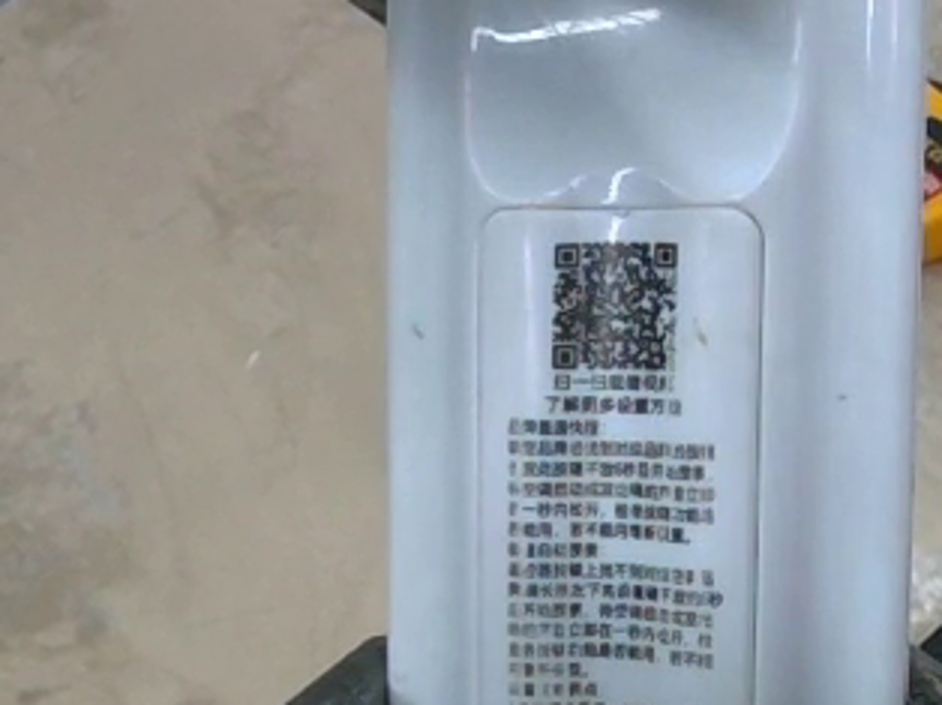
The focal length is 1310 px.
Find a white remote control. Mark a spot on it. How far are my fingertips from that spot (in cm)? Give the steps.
Where the fingertips would meet: pixel (649, 675), depth: about 14.8 cm
White remote control: pixel (655, 73), depth: about 10.7 cm
Ahead = object depth - fingertip depth = 10.7 - 14.8 = -4.1 cm
Right of the fingertips: about 0.1 cm
Down from the fingertips: about -5.6 cm
Total distance = sqrt(ahead^2 + right^2 + down^2) = sqrt((-4.1)^2 + 0.1^2 + (-5.6)^2) = 6.9 cm
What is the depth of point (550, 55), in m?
0.108
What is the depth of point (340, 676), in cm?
12.5
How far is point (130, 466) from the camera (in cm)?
44.8
